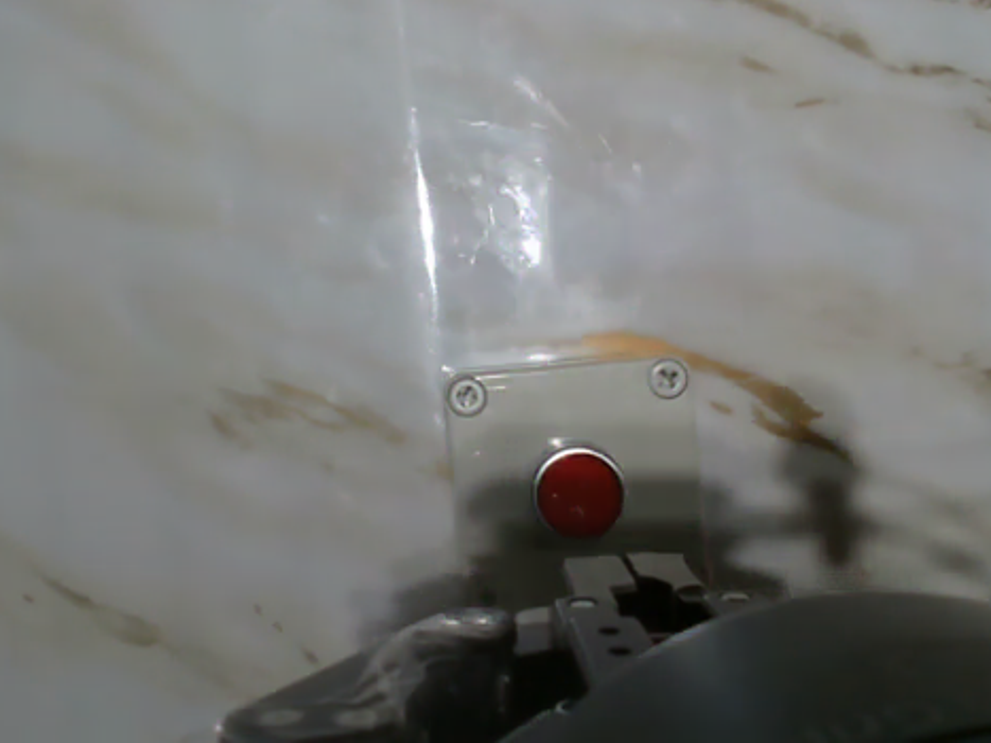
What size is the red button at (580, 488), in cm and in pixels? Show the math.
Real size ≈ 2.6 cm
Edge pixels: (580, 448), (580, 538)
Size in pixels = 538 − 448 = 90 px
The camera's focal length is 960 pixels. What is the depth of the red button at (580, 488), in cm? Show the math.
Depth = focal length × real size / size in pixels = 960 × 2.6 / 90 = 27.7 cm
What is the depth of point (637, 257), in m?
0.365
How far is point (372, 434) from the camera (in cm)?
36.9
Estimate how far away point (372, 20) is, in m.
0.367
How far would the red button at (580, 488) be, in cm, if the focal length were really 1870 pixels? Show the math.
Depth = focal length × real size / size in pixels = 1870 × 2.6 / 90 = 54.0 cm
